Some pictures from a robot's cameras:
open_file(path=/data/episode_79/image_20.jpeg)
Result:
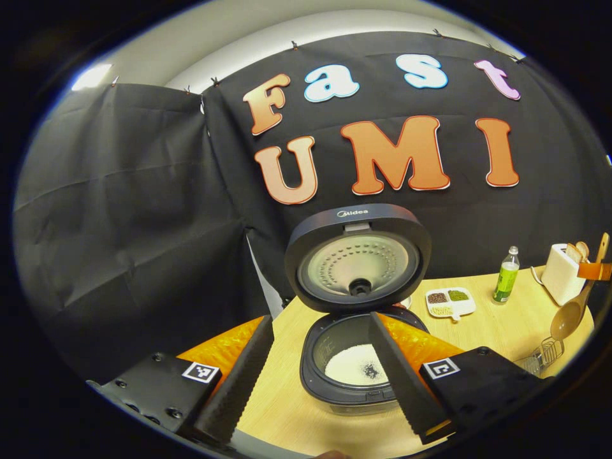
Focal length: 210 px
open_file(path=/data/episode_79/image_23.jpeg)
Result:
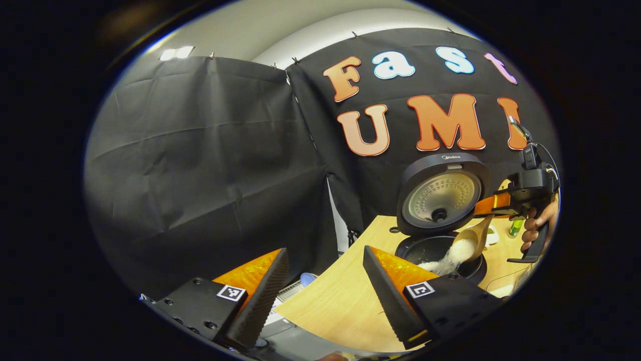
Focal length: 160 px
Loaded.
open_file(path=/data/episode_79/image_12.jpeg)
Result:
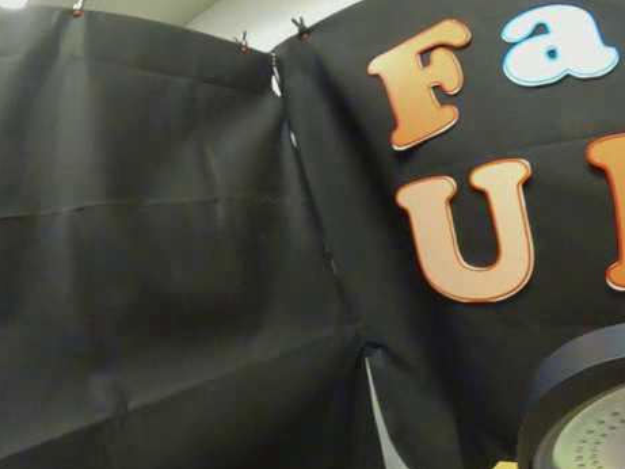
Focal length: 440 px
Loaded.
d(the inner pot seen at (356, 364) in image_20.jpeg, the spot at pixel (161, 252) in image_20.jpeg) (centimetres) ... 78.3
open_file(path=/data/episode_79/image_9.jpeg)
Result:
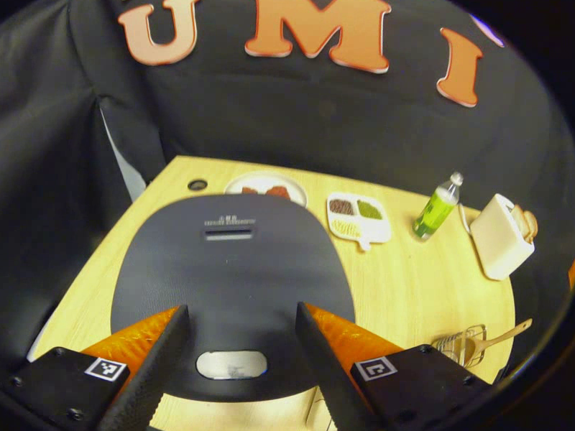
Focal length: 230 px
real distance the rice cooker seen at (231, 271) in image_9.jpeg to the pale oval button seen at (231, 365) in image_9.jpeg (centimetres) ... 9.4
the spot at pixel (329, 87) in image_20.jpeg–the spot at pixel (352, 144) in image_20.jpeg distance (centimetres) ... 32.7
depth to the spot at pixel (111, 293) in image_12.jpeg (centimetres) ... 70.7
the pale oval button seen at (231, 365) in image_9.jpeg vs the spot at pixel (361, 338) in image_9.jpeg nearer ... spot at pixel (361, 338) in image_9.jpeg
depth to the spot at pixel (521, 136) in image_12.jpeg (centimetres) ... 78.4
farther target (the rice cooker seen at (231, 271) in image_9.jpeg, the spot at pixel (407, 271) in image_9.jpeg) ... spot at pixel (407, 271) in image_9.jpeg
